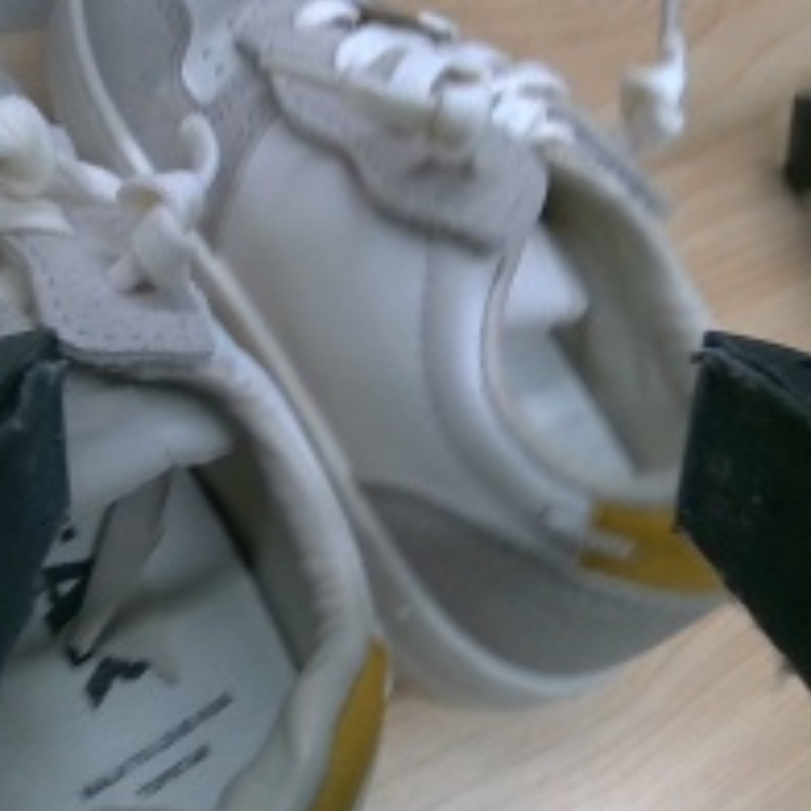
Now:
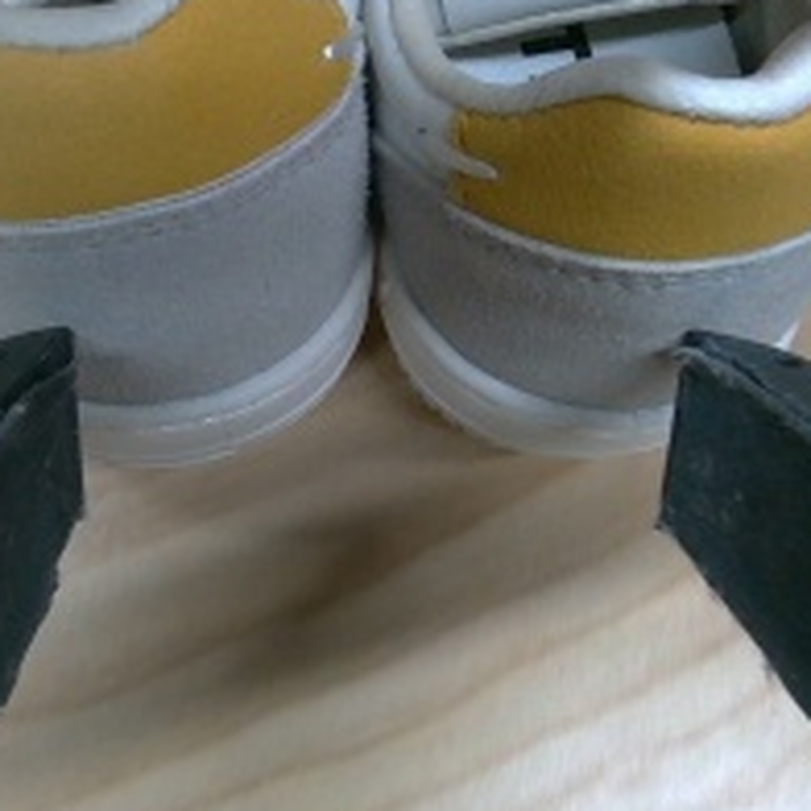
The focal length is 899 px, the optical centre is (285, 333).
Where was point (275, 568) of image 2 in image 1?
out of view
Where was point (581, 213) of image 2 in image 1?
moved
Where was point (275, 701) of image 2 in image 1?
out of view
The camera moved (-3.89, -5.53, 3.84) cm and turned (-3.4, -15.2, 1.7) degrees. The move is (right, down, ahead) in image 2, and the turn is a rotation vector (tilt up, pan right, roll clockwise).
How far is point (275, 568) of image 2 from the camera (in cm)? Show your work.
Same point in image 1: out of view, so can't triangulate
Depth ≈ 14.0 cm
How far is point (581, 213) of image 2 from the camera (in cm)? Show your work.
Same point in image 1: it moved, so can't triangulate
Depth ≈ 9.2 cm
